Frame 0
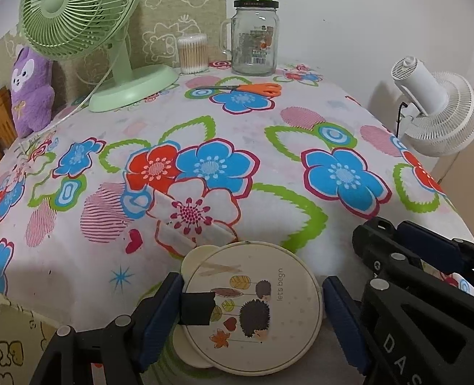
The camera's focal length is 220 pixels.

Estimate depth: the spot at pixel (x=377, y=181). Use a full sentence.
From the lens, the spot at pixel (x=377, y=181) is about 16.9 centimeters away.
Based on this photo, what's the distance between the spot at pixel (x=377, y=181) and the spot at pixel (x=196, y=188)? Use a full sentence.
The vector from the spot at pixel (x=377, y=181) to the spot at pixel (x=196, y=188) has a length of 15.4 centimeters.
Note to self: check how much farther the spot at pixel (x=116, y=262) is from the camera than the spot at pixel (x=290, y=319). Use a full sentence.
With the spot at pixel (x=290, y=319) set to zero depth, the spot at pixel (x=116, y=262) sits at 3.3 centimeters.
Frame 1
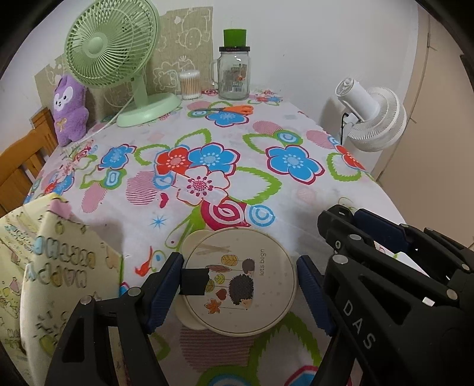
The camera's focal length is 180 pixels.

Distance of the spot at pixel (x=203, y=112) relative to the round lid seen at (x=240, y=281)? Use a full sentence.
The spot at pixel (x=203, y=112) lies at a distance from the round lid seen at (x=240, y=281) of about 35.0 centimeters.
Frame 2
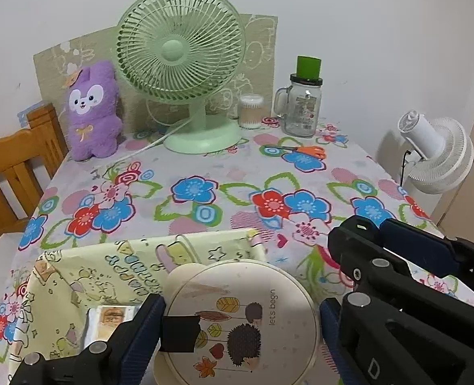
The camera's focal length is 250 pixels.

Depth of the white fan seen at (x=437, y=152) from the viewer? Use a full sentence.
The white fan seen at (x=437, y=152) lies at roughly 58.9 centimeters from the camera.
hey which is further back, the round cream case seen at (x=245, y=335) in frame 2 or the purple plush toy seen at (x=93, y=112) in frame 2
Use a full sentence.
In terms of distance to the camera, between the round cream case seen at (x=245, y=335) in frame 2 and the purple plush toy seen at (x=93, y=112) in frame 2 the larger belongs to the purple plush toy.
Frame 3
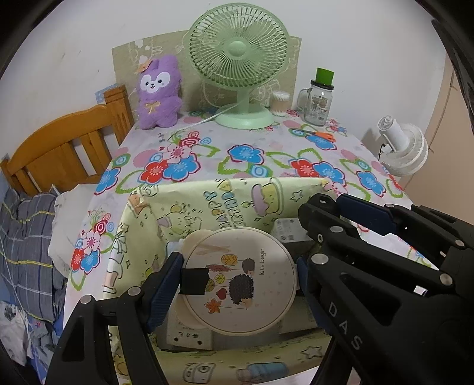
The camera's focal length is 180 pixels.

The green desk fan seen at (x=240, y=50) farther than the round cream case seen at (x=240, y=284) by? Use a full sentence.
From the viewpoint, the green desk fan seen at (x=240, y=50) is farther than the round cream case seen at (x=240, y=284) by approximately 14.8 centimeters.
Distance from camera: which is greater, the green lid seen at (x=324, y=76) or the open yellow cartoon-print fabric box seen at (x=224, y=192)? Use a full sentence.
Looking at the green lid seen at (x=324, y=76) and the open yellow cartoon-print fabric box seen at (x=224, y=192), the one further back is the green lid.
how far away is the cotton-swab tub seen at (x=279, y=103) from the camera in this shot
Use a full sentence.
The camera depth at the cotton-swab tub seen at (x=279, y=103) is 48.5 centimeters.
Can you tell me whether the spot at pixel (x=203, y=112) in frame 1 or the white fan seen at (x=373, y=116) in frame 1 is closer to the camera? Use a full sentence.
Between the spot at pixel (x=203, y=112) in frame 1 and the white fan seen at (x=373, y=116) in frame 1, the one closer to the camera is the spot at pixel (x=203, y=112) in frame 1.
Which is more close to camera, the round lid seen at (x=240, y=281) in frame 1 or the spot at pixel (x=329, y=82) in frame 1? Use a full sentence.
Of the two, the round lid seen at (x=240, y=281) in frame 1 and the spot at pixel (x=329, y=82) in frame 1, the one nearest the camera is the round lid seen at (x=240, y=281) in frame 1.
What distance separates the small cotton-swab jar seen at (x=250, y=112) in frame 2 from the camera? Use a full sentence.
The distance between the camera and the small cotton-swab jar seen at (x=250, y=112) in frame 2 comes out to 55.7 centimeters.
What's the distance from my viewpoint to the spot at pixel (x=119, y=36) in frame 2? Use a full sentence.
The camera is separated from the spot at pixel (x=119, y=36) in frame 2 by 31.0 centimeters.
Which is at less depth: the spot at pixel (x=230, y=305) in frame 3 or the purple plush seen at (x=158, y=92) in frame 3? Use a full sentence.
Between the purple plush seen at (x=158, y=92) in frame 3 and the spot at pixel (x=230, y=305) in frame 3, the nearer to the camera turns out to be the spot at pixel (x=230, y=305) in frame 3.
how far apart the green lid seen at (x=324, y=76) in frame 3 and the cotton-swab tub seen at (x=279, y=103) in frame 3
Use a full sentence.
Taking depth into account, the green lid seen at (x=324, y=76) in frame 3 and the cotton-swab tub seen at (x=279, y=103) in frame 3 are 16.9 centimeters apart.
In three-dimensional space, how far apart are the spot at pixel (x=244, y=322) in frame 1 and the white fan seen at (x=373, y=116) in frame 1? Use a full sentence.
The direct distance between the spot at pixel (x=244, y=322) in frame 1 and the white fan seen at (x=373, y=116) in frame 1 works out to 68.9 centimeters.
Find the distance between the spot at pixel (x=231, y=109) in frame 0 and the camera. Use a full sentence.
Judging by eye, the spot at pixel (x=231, y=109) in frame 0 is 25.3 centimeters from the camera.
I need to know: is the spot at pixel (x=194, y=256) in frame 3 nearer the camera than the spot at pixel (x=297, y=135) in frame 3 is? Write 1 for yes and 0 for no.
1
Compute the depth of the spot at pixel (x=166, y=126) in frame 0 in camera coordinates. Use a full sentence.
The spot at pixel (x=166, y=126) in frame 0 has a depth from the camera of 23.4 centimeters.
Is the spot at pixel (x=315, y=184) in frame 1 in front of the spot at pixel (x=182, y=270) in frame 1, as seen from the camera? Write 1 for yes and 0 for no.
0
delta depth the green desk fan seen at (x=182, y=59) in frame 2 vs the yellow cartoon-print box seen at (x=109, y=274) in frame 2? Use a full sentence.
Taking the yellow cartoon-print box seen at (x=109, y=274) in frame 2 as the reference, the green desk fan seen at (x=182, y=59) in frame 2 is farther away by 15.1 centimeters.
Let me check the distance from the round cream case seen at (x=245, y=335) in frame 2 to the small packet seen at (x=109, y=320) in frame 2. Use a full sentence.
The segment joining the round cream case seen at (x=245, y=335) in frame 2 and the small packet seen at (x=109, y=320) in frame 2 has a length of 16.1 centimeters.
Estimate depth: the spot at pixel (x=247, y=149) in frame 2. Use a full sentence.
The range from the camera to the spot at pixel (x=247, y=149) in frame 2 is 49.5 centimeters.
